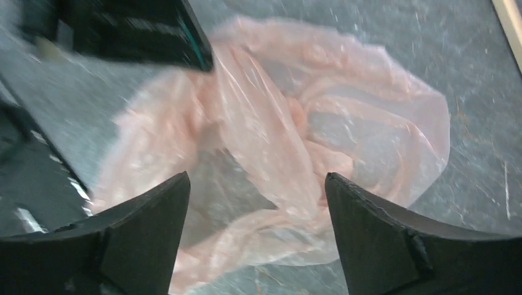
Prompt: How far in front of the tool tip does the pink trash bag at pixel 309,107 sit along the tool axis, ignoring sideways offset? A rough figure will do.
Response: 16 centimetres

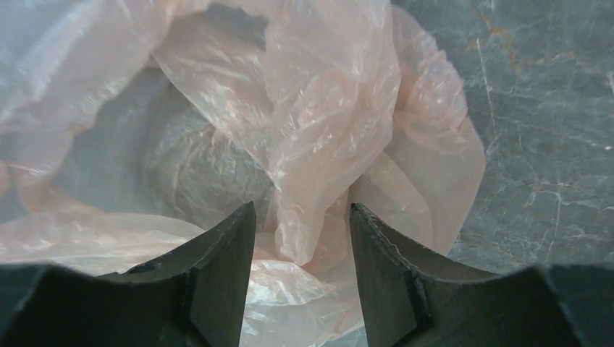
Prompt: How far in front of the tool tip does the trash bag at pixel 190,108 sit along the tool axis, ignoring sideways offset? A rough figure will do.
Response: 11 centimetres

